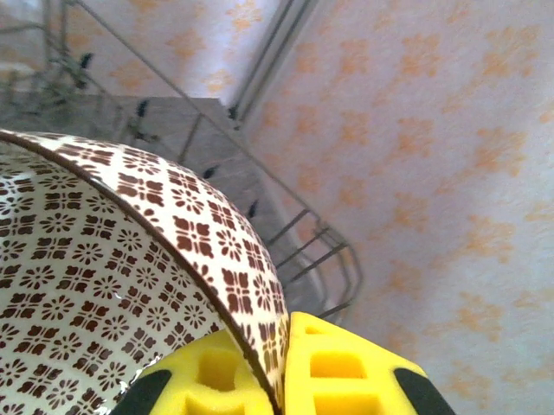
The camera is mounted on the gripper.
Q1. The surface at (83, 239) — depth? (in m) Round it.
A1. Roughly 0.12 m from the viewpoint.

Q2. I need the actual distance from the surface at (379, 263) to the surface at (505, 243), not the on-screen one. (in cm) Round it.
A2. ~16 cm

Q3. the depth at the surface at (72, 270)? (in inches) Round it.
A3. Looks like 5 in.

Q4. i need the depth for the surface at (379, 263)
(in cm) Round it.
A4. Around 48 cm.

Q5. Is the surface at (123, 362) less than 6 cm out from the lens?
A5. No.

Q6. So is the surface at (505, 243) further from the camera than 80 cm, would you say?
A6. No.

